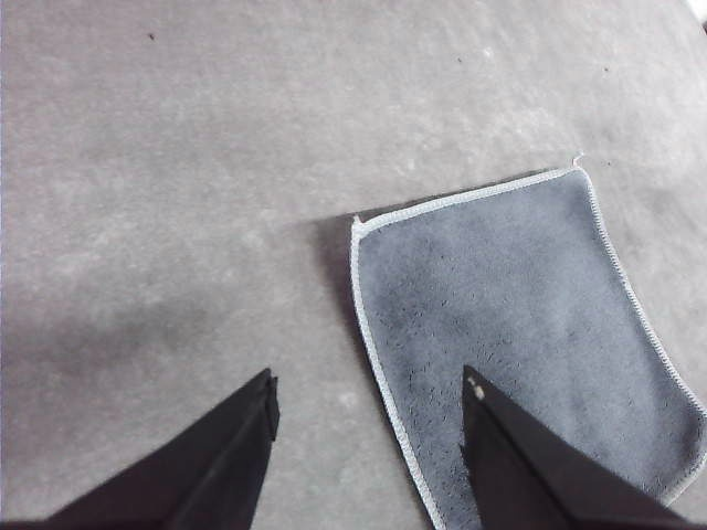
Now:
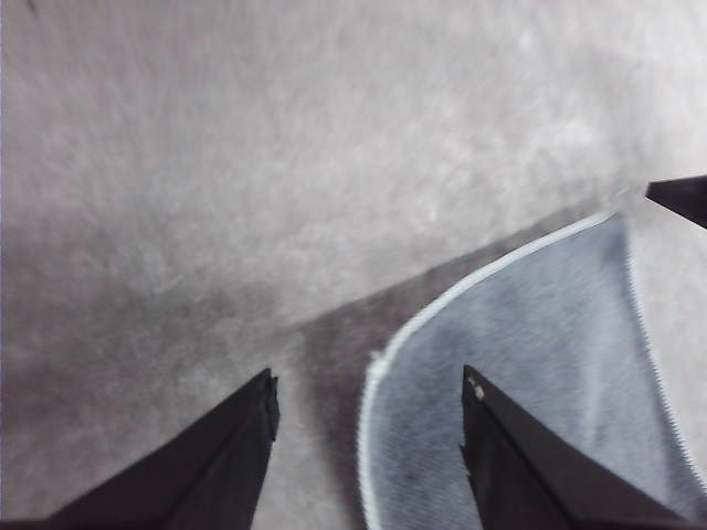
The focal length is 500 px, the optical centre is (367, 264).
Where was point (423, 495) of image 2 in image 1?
[409, 338]
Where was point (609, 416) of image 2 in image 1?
[580, 324]
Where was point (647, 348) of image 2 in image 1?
[622, 281]
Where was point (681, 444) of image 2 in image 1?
[664, 362]
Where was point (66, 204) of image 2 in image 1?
[174, 139]
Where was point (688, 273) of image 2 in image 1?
[672, 233]
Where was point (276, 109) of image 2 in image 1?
[294, 94]
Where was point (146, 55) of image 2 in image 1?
[214, 64]
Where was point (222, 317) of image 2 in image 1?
[263, 208]
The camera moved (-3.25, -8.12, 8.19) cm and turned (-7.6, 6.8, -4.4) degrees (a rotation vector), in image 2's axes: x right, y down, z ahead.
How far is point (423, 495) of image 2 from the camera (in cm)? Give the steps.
Match in image 1: (409, 338)
Lens distortion: small
With the camera's turn undone = (409, 338) rotated by (7.6, -6.8, 4.4) degrees = (346, 272)
Shift in y = 272 - 495 = -223 px
Pixels from centre = 272 - 264 = 8 px
Depth = (focal length × move down - pixels from centre × move ahead) / shift = (500 × (-8.12) - 8 × 8.19) / (-223) = (-4060 - 65.52) / (-223) = -4125.52 / (-223) = 18.5 cm
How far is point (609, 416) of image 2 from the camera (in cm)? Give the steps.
Match in image 1: (580, 324)
Lens distortion: small
With the camera's turn undone = (580, 324) rotated by (7.6, -6.8, 4.4) degrees = (509, 269)
Shift in y = 269 - 416 = -147 px
Pixels from centre = 269 - 264 = 5 px
Depth = (focal length × move down - pixels from centre × move ahead) / shift = (500 × (-8.12) - 5 × 8.19) / (-147) = (-4060 - 40.95) / (-147) = -4100.95 / (-147) = 27.9 cm
